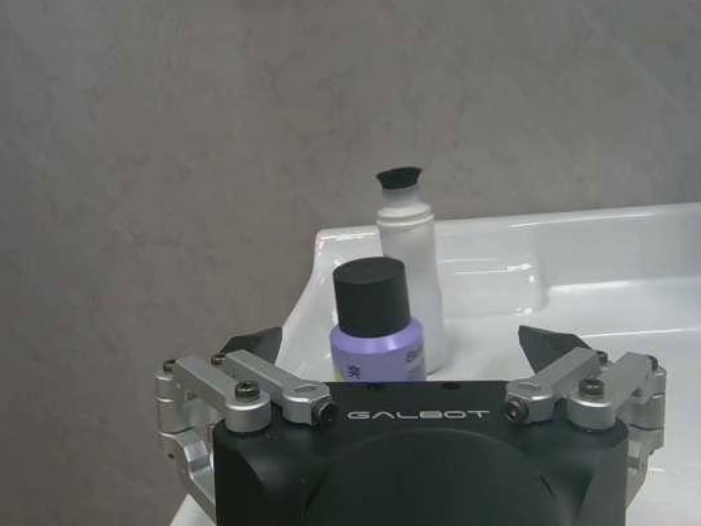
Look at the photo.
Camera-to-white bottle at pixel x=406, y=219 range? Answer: approximately 34.6 centimeters
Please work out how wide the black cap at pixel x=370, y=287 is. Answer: approximately 3.3 centimeters
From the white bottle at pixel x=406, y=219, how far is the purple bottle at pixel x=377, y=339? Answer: approximately 12.8 centimeters
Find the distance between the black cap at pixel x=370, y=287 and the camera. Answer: approximately 23.2 centimeters
